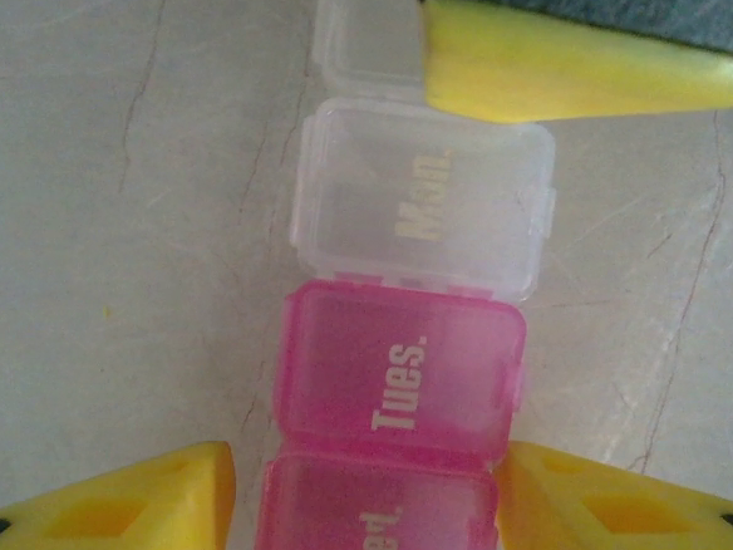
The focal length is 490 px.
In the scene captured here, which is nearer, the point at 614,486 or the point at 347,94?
the point at 614,486

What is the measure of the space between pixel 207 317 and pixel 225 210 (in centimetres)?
2.2

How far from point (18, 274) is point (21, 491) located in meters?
0.047

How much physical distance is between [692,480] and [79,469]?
0.432 feet

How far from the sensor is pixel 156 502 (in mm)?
66

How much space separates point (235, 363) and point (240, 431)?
0.015m

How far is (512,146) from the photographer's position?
0.082m

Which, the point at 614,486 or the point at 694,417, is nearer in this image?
the point at 614,486

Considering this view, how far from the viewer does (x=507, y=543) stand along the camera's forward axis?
0.085 metres

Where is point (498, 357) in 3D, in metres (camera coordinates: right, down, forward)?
(0.022, 0.013, 0.080)

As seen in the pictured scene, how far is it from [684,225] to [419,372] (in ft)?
0.215

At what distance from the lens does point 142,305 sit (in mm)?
101

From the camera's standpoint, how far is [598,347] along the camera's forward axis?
103mm

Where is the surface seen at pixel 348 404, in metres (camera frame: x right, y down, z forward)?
(-0.003, 0.021, 0.080)

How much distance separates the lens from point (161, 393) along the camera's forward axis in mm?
103

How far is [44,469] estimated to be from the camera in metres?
0.103

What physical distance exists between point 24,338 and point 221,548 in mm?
60

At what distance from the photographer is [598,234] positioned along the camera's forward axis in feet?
0.332

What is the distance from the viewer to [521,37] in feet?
0.133

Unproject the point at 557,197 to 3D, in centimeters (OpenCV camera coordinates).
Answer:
(3.9, -1.6, 10.0)

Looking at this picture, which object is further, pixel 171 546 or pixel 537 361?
pixel 537 361
